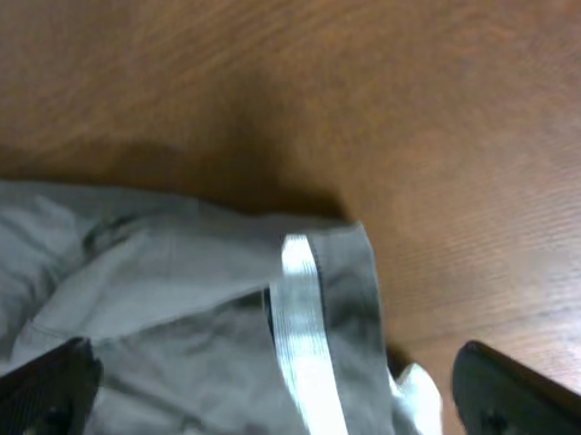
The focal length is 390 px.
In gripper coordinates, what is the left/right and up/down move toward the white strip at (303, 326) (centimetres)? Shift 1.4 centimetres to the right and 5.9 centimetres down.
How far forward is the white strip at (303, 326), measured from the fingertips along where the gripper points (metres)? 0.082 metres more.
